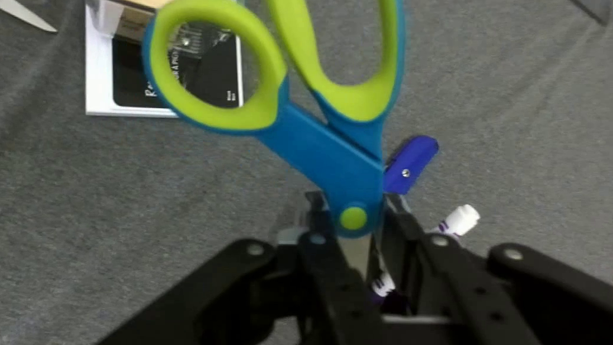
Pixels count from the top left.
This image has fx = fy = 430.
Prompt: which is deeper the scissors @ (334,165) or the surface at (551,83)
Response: the surface at (551,83)

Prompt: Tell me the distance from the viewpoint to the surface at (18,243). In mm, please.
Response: 287 mm

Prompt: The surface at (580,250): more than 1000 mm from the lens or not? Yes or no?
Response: no

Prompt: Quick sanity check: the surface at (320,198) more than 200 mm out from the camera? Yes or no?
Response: no

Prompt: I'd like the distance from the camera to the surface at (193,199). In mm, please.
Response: 346 mm

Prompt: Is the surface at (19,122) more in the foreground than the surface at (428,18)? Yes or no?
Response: yes

